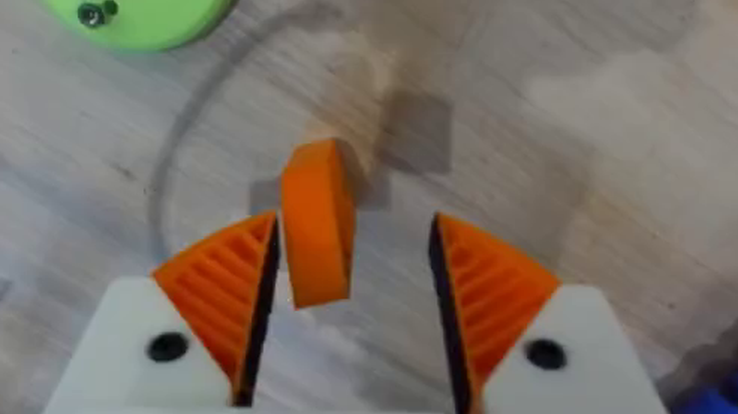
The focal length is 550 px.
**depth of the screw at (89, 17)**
Around 8.7 in

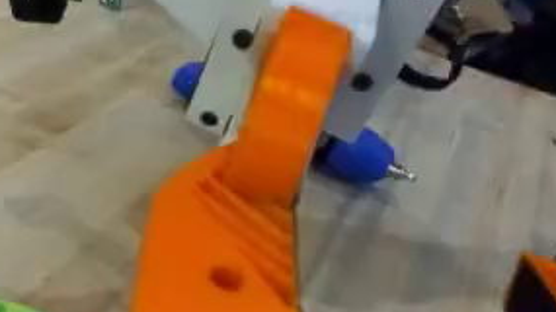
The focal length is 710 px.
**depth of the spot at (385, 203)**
Around 23.2 in

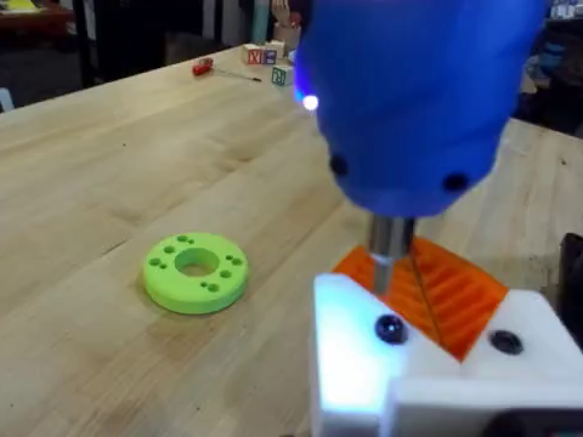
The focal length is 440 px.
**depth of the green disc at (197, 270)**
Around 15.7 in

